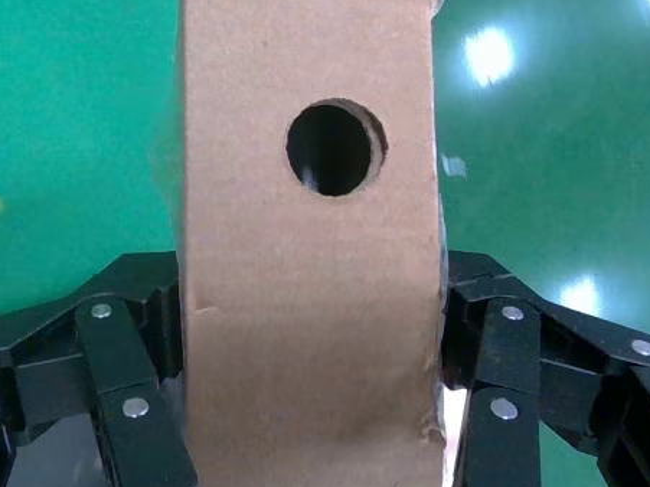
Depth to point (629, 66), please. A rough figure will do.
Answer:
72 cm
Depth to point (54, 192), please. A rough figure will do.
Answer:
54 cm
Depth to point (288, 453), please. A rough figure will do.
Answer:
12 cm
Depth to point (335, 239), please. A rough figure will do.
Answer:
12 cm
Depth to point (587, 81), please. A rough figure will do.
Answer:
70 cm
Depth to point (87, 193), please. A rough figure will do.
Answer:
55 cm
